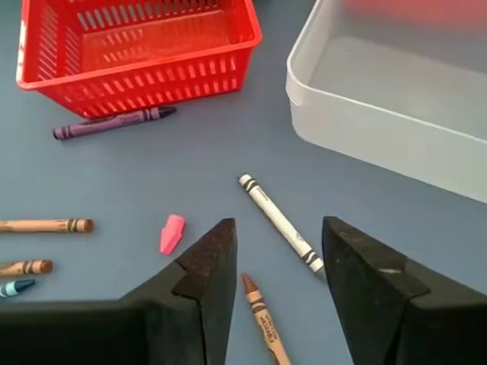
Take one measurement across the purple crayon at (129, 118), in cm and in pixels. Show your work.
Physical size ≈ 9.1 cm
Edge pixels: (54, 135), (175, 109)
Size in the image = √((175 − 54)² + (135 − 109)²) = 124 px
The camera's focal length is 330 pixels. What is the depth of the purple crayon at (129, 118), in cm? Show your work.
Distance from the camera = focal length × physical size / size in the image = 330 × 9.1 / 124 = 24.2 cm
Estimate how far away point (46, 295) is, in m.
0.204
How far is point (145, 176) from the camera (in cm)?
23.4
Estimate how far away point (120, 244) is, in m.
0.215
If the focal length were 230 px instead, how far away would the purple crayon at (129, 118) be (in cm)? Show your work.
Distance from the camera = focal length × physical size / size in the image = 230 × 9.1 / 124 = 16.9 cm
